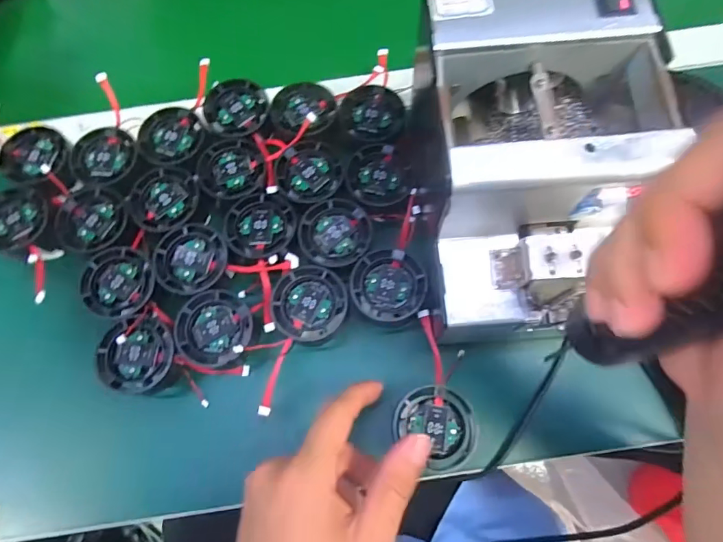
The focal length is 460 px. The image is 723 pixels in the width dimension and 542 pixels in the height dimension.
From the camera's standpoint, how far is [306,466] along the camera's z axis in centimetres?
23.6

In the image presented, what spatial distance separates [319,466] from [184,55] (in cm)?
211.9

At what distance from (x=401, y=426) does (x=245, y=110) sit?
269 millimetres

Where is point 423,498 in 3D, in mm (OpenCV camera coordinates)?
(58, 213, 430)

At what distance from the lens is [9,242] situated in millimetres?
344

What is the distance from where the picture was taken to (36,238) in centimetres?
33.6

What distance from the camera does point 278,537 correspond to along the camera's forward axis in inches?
9.05

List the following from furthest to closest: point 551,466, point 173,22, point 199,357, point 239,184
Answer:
point 173,22 > point 551,466 > point 239,184 > point 199,357

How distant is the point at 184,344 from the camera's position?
31.4 cm

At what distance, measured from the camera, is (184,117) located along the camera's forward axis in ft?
1.214

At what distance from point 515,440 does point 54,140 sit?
418mm

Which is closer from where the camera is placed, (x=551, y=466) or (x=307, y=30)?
(x=551, y=466)

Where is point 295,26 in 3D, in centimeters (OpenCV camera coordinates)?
(-28.8, -107.5, 201.9)

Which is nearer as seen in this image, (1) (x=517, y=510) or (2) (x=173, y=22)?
(1) (x=517, y=510)

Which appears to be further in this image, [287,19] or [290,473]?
[287,19]

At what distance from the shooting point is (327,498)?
0.237 meters

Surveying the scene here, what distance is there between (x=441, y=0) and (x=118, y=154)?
0.268 metres

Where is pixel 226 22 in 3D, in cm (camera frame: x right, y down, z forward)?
(-58.0, -106.1, 196.5)

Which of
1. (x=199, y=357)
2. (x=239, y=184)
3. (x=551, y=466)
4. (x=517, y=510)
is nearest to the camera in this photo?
(x=199, y=357)

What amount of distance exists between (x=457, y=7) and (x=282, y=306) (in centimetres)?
21.1

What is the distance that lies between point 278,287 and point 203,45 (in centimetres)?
200.9

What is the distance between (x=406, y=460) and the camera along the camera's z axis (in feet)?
0.818

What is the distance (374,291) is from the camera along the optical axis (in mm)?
321
